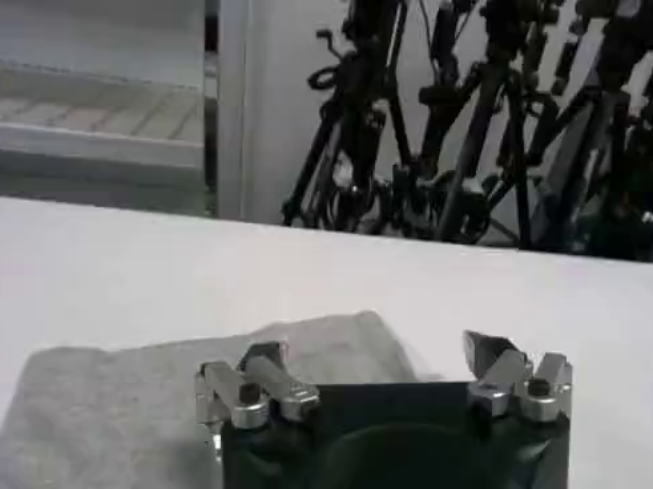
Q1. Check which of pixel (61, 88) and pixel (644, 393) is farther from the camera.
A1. pixel (61, 88)

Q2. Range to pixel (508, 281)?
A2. around 33.9 cm

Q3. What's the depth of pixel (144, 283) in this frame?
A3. around 28.7 cm

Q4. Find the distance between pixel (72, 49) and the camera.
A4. around 97.8 cm

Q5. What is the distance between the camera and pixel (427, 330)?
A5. around 27.6 cm

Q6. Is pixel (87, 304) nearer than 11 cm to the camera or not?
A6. no

